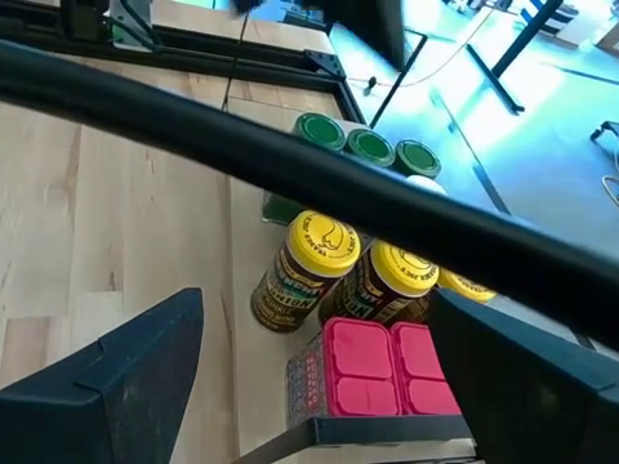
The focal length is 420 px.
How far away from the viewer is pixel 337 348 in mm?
264

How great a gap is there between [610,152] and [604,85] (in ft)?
3.795

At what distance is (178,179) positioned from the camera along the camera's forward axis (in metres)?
0.460

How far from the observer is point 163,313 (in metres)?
0.086

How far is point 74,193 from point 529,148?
2684mm

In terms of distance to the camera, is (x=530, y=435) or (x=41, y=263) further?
(x=41, y=263)

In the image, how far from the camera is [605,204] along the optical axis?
8.095 feet

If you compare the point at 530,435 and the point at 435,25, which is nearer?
the point at 530,435

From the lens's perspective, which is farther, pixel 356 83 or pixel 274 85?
pixel 356 83

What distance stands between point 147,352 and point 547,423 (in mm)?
66

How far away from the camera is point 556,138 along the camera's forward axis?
276.5 cm

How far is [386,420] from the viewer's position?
0.640ft

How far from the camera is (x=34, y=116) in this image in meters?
0.436

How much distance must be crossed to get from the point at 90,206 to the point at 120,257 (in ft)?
0.215

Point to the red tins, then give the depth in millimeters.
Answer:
(375, 367), 265 millimeters

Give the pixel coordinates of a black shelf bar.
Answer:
[244,142]

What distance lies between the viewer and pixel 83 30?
1.640 feet

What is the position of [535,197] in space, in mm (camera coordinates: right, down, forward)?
(1166, -177, 2247)

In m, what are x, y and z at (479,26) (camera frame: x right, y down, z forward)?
(1.357, -1.657, 3.464)
